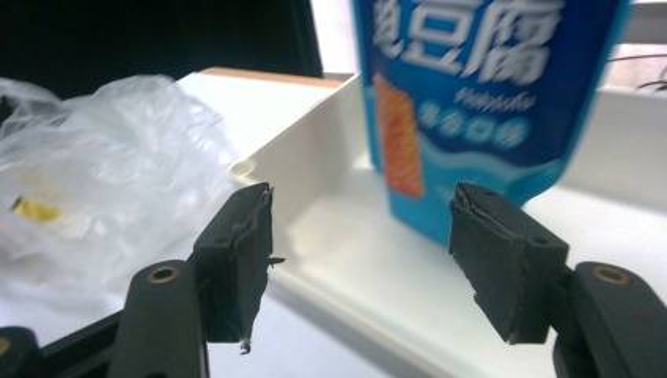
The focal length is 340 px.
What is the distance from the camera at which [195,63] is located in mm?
1517

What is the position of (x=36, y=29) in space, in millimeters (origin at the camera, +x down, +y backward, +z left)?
(-473, -1010, 878)

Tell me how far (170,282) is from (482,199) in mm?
76

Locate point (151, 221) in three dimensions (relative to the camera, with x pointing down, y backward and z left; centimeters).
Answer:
(3.0, -30.8, 16.4)

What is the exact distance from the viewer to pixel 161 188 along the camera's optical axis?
0.987 ft

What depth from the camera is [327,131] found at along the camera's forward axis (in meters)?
0.30

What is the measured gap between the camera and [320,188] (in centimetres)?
31.1

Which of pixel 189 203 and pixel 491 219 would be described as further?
pixel 189 203

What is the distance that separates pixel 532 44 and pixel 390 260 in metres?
0.16

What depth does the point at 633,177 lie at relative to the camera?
254 mm

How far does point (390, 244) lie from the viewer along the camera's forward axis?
0.862 ft

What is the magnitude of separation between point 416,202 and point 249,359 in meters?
0.15

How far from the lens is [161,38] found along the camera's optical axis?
134.7cm

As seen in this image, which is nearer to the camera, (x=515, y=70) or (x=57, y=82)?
(x=515, y=70)

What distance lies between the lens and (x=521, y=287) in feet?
0.23

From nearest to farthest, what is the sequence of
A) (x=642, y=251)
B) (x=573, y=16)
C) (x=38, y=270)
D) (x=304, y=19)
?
(x=573, y=16)
(x=642, y=251)
(x=38, y=270)
(x=304, y=19)

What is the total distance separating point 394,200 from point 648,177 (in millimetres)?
185
